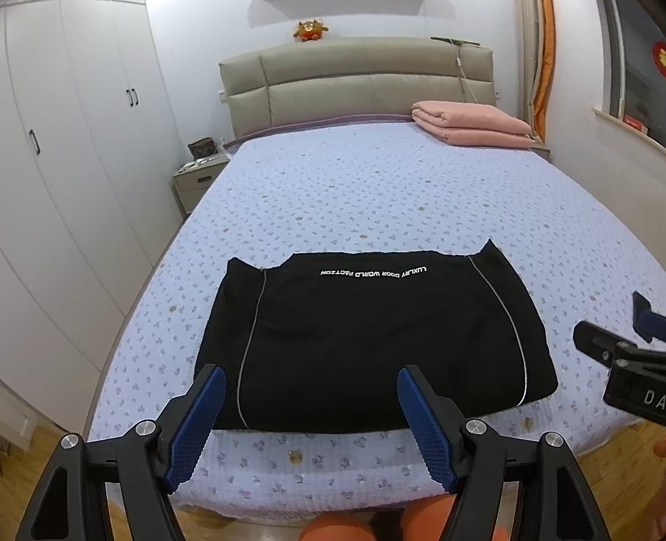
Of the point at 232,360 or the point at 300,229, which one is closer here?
the point at 232,360

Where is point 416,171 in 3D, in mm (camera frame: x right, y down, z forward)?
(326, -389, 1051)

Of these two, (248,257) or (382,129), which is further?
(382,129)

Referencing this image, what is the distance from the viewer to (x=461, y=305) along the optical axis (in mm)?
390

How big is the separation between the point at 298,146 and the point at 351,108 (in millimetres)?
590

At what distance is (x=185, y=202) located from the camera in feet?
6.89

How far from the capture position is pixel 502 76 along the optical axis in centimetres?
172.9

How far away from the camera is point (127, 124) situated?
1.37 metres

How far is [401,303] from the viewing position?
0.40 metres

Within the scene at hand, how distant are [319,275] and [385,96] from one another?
183.3 centimetres

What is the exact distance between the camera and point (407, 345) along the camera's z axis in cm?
34.5

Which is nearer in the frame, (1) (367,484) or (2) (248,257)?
(1) (367,484)

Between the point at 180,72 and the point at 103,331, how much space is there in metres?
2.02

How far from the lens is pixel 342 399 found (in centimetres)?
31.3

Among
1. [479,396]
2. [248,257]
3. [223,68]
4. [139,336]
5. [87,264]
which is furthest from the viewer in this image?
[223,68]

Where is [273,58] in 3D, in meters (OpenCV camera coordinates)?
(-0.390, -1.516, 1.615)

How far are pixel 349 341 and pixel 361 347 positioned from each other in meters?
0.02

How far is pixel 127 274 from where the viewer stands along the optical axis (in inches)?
56.11

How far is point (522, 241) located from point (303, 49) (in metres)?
1.88

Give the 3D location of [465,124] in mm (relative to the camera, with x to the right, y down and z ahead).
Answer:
(746, -826, 1354)

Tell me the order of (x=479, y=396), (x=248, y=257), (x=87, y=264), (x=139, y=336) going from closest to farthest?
(x=479, y=396) < (x=139, y=336) < (x=248, y=257) < (x=87, y=264)

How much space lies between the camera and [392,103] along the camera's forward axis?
69.54 inches

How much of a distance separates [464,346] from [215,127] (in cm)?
245.5
